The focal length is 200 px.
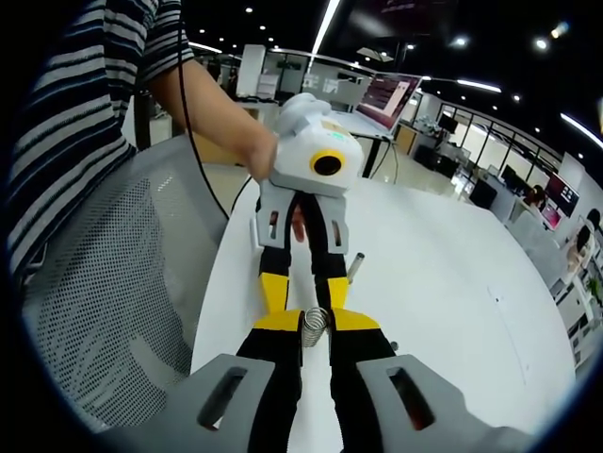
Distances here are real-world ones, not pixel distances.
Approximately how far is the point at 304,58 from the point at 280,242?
612.6 centimetres

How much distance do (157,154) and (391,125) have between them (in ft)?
2.04

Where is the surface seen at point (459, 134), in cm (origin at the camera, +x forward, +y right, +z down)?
(426.9, 443.8, -264.9)

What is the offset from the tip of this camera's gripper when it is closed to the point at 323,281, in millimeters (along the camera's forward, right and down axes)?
(39, 8, -13)

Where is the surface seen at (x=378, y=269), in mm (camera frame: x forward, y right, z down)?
(323, 117, 78)

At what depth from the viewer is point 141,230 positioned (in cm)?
16.8

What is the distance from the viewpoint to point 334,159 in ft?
0.49

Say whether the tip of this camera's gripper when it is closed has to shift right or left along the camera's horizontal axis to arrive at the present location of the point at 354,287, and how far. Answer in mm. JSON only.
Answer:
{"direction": "right", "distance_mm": 63}

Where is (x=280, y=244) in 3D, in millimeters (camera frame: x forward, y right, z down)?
(165, -25, 17)

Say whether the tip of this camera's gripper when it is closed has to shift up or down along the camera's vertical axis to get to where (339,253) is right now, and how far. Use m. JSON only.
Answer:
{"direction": "up", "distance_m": 0.035}

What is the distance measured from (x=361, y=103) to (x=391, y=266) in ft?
2.46

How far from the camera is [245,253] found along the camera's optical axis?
0.30 m

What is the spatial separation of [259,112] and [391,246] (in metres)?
2.08

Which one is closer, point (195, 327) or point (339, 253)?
point (339, 253)

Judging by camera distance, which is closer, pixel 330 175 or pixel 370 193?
pixel 330 175

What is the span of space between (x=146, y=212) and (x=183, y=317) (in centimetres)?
13.9

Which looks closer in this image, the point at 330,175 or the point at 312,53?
the point at 330,175

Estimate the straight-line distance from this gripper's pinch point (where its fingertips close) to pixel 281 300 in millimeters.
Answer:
33

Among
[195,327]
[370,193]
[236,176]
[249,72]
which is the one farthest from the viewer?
[249,72]

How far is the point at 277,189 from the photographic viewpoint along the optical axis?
179 mm

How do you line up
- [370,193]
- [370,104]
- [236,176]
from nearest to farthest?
[370,193]
[370,104]
[236,176]

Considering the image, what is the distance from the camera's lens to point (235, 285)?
248 mm

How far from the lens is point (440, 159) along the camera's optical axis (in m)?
4.15

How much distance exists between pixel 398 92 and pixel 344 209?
611mm

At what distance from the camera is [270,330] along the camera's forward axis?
81 mm

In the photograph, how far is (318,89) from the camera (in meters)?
4.62

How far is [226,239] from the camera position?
31.0 centimetres
